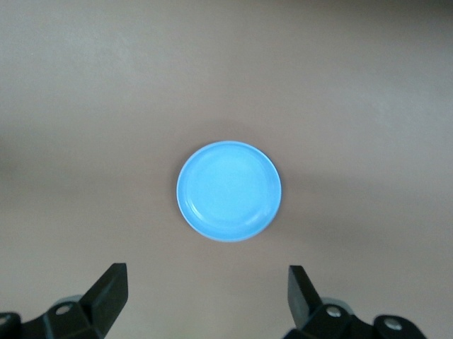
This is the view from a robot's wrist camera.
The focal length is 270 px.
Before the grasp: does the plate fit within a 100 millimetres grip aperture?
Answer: no
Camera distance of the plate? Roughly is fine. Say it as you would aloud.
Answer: five hundred thirty-five millimetres
